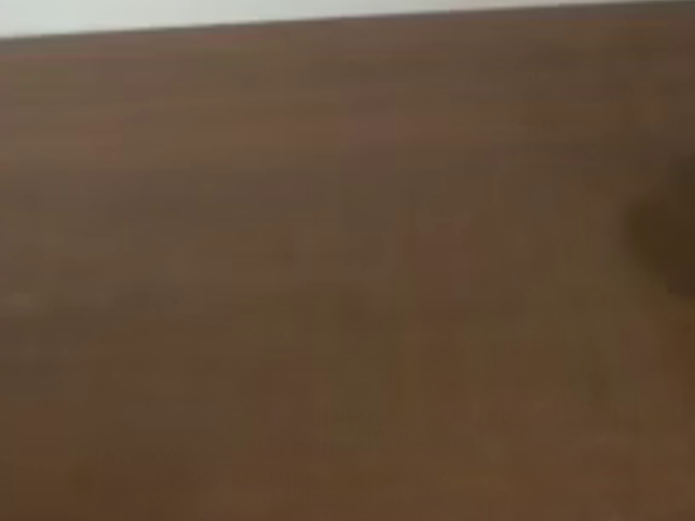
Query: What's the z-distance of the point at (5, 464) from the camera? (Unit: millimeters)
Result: 359 millimeters
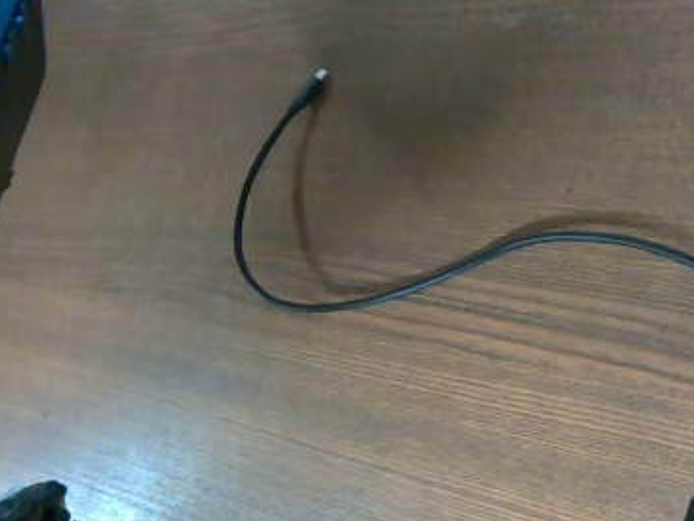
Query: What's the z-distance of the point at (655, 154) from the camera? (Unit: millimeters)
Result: 286 millimeters
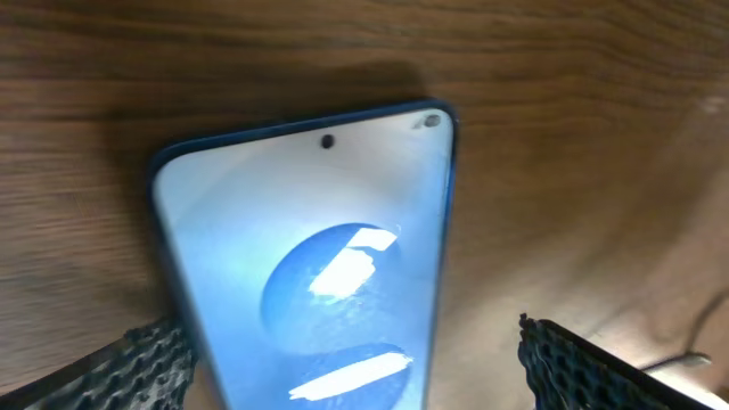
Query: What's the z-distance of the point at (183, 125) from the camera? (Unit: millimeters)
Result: 77 millimeters
